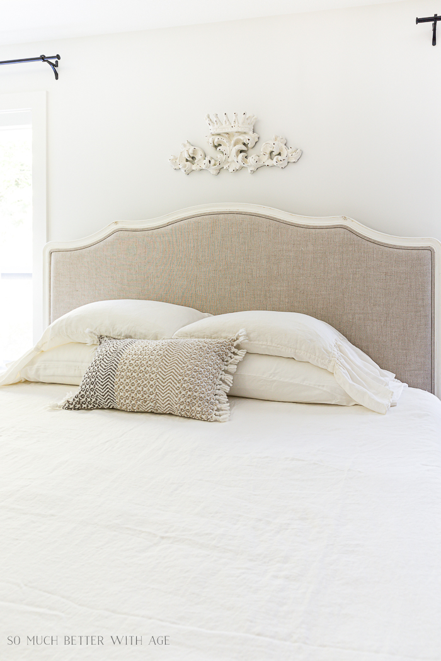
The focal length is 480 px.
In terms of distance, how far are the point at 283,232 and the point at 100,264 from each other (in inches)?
36.9

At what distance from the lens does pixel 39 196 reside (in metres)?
2.65

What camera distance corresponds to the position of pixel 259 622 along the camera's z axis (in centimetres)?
62

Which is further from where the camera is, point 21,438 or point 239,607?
point 21,438

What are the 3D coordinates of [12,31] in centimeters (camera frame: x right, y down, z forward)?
(-109, -157, 251)

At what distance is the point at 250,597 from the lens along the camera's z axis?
672mm

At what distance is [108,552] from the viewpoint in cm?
78

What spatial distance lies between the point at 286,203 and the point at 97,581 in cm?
195

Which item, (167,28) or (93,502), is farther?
(167,28)

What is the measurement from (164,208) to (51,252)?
64 centimetres

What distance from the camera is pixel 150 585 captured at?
0.70 metres

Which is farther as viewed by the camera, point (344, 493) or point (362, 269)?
point (362, 269)

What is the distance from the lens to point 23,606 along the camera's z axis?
2.16 feet

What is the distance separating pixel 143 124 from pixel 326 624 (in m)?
2.43

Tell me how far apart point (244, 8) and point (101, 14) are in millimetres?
691

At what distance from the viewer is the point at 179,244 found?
2295mm

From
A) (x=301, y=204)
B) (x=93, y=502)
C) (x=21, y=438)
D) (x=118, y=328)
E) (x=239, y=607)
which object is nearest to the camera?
(x=239, y=607)

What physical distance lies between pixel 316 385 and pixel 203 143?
1.41 m

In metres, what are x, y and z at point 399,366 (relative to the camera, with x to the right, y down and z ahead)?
(0.77, 0.16, 2.05)

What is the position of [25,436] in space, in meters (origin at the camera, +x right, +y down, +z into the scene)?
(-0.55, 0.30, 1.35)

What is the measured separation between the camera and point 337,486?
102cm

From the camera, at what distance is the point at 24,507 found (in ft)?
3.04

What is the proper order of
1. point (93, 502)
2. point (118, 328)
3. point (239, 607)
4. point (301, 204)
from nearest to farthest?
point (239, 607) → point (93, 502) → point (118, 328) → point (301, 204)
